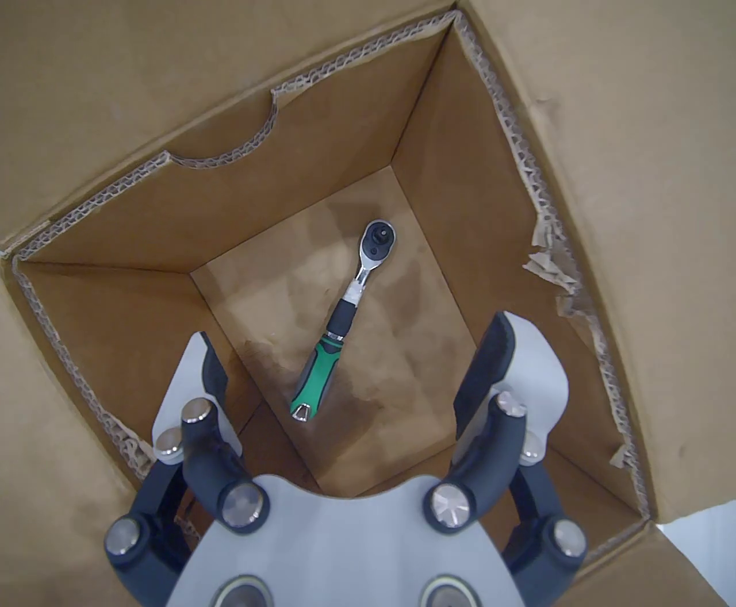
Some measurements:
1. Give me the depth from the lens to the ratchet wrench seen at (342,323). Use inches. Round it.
10in
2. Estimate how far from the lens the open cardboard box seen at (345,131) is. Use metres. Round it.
0.16m
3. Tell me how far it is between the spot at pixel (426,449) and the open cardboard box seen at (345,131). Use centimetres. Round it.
30cm
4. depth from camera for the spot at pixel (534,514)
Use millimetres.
69mm
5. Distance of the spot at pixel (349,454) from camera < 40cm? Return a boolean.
true
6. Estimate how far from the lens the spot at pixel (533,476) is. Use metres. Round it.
0.07m
